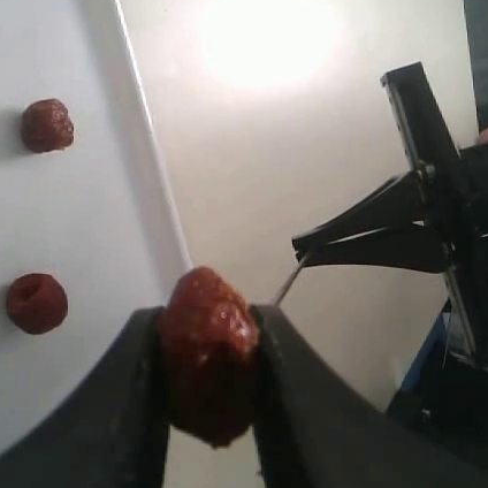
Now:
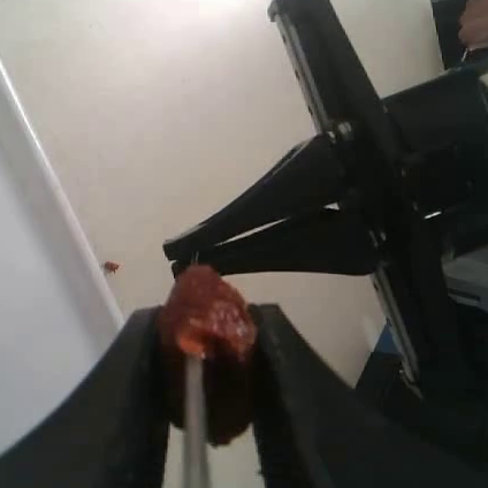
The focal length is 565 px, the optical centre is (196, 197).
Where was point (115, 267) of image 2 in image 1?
hidden
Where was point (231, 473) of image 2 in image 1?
hidden
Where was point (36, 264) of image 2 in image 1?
[147, 264]
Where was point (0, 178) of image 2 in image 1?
[130, 189]
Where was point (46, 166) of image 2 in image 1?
[166, 183]
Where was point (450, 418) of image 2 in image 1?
[470, 458]
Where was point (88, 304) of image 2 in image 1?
hidden
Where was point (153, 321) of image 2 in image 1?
on the gripper
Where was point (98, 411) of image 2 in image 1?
on the gripper
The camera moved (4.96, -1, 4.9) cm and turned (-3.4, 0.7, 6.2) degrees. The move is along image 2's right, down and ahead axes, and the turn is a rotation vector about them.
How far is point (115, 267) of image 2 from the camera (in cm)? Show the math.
Match in image 1: hidden, so can't triangulate
Estimated depth ≈ 32.1 cm
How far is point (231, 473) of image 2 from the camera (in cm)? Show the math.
Match in image 1: hidden, so can't triangulate
Estimated depth ≈ 39.7 cm
